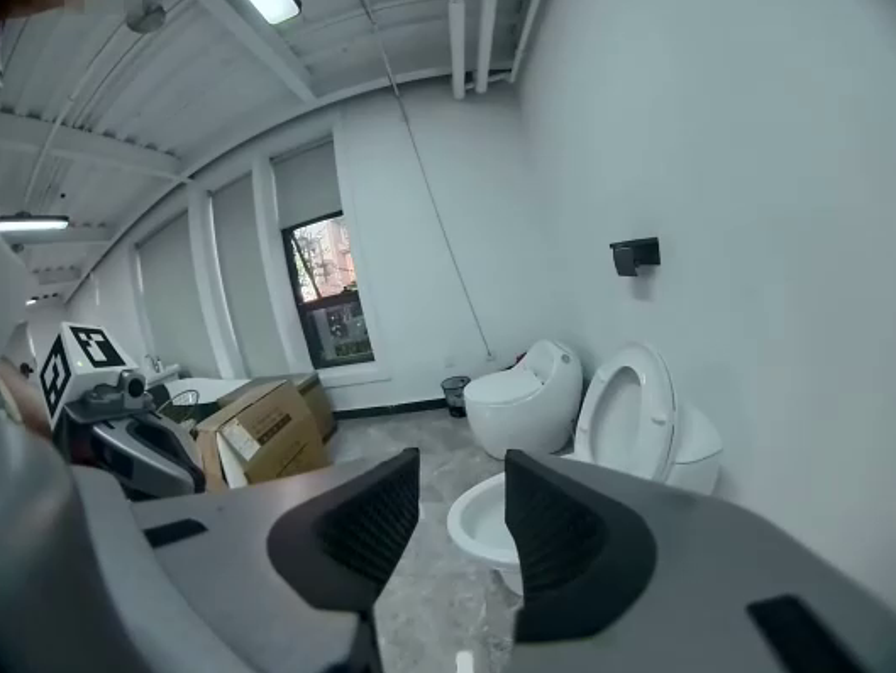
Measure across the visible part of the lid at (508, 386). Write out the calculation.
Actual span: about 40.7 cm
Endpoints: (467, 398), (537, 378)
Span in the image = sqrt((537 - 467)^2 + (398 - 378)^2) = 73 px
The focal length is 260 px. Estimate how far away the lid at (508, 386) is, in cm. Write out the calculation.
Depth = focal length * actual span / span in the image = 260 * 40.7 / 73 = 145.0 cm
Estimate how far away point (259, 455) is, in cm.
97.7
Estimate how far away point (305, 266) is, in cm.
225.5
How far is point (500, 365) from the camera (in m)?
2.131
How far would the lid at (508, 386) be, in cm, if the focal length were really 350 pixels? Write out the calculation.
Depth = focal length * actual span / span in the image = 350 * 40.7 / 73 = 195.1 cm
